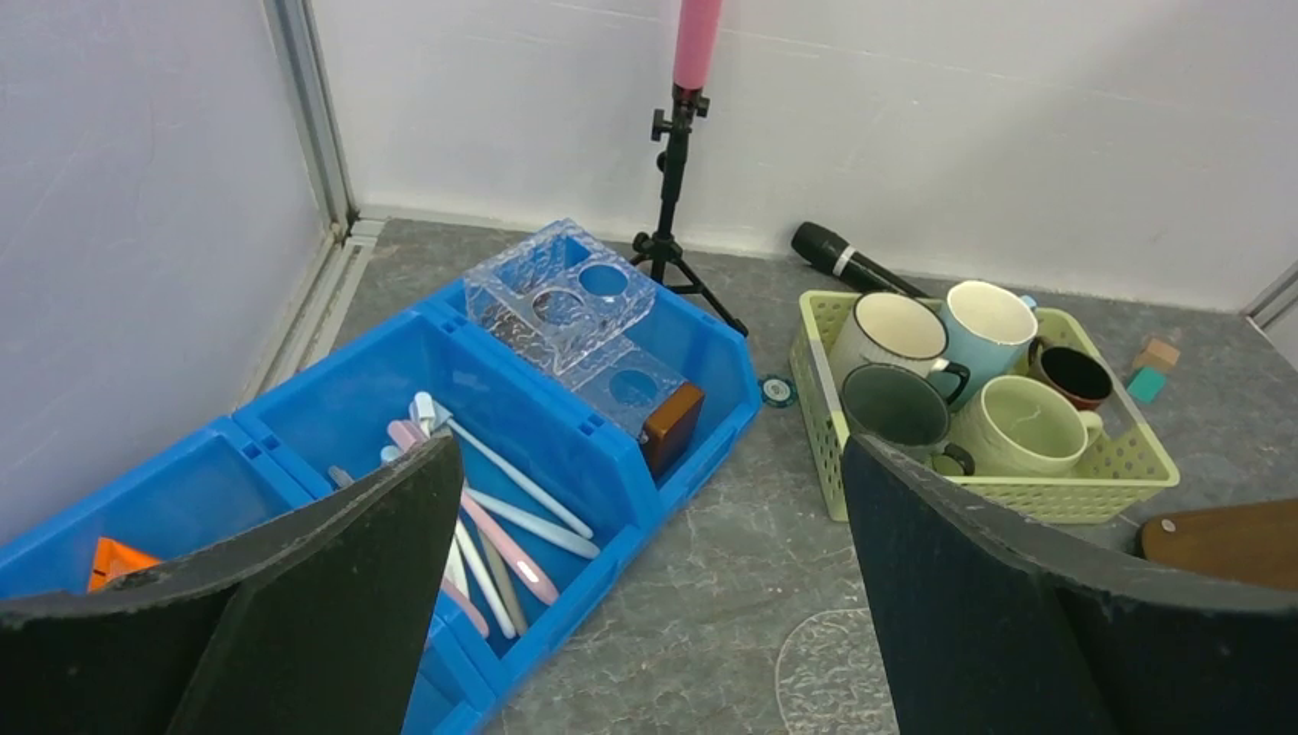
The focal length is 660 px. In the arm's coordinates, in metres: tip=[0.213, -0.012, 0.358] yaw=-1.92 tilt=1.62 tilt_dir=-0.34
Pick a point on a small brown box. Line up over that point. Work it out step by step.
Small brown box: pixel (672, 427)
Where the gripper would land: below the picture
Error right in the picture ≈ 0.055 m
Error up in the picture ≈ 0.221 m
Picture right, in the arm's axes = (cos(yaw), sin(yaw)) = (cos(-1.92), sin(-1.92)) = (-0.342, -0.940)
Picture up, in the arm's axes = (-sin(yaw), cos(yaw)) = (0.940, -0.342)
Move = error right × picture right + error up × picture up = 0.055 × (-0.342, -0.940) + 0.221 × (0.940, -0.342) = (0.189, -0.127) m
Target = tip + move = (0.213, -0.012) + (0.189, -0.127) = (0.402, -0.139) m
Distance to move = √(0.189² + (-0.127)²) = 0.228 m
Already lined up (within 0.02 m)? 0.228 ≥ 0.02, so no
